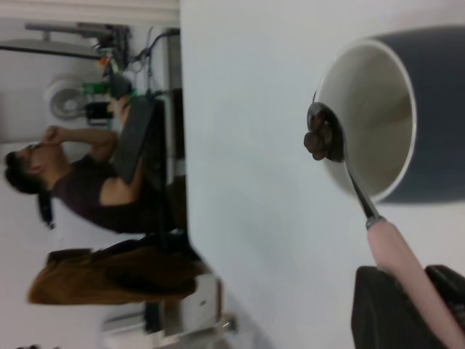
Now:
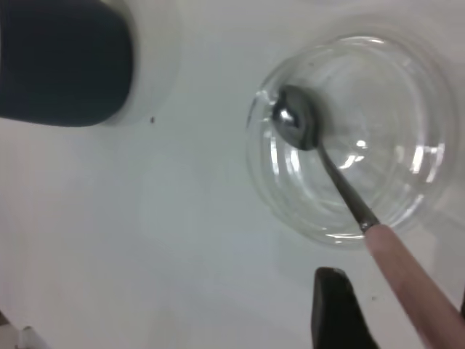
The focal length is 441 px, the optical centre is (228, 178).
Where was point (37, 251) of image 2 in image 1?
[318, 287]
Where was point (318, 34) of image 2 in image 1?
out of view
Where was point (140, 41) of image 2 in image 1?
out of view
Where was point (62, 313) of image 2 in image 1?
out of view
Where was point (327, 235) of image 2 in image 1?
out of view
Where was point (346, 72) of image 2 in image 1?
out of view
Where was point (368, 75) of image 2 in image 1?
out of view
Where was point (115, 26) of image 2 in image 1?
out of view
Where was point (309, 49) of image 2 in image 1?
out of view
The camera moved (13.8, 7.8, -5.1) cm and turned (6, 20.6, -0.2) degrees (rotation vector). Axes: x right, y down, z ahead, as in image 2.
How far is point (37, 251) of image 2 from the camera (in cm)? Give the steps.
In image 1: (318, 287)
Lens distortion: small
Corrected for the turn = (318, 287) rotated by (-6, -20.6, 0.2) degrees = (157, 337)
Parallax in x = 157 - 37 = 120 px
Pixels from centre = 157 - 228 = -71 px
Depth = (focal length * move right - pixels from centre * move ahead) / parallax = (441 * 13.8 - (-71) * (-5.1)) / 120 = (6085.8 - 362.1) / 120 = 5723.7 / 120 = 47.7 cm
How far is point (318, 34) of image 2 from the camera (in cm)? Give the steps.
In image 1: out of view, so can't triangulate
Depth by eye ~ 20.2 cm
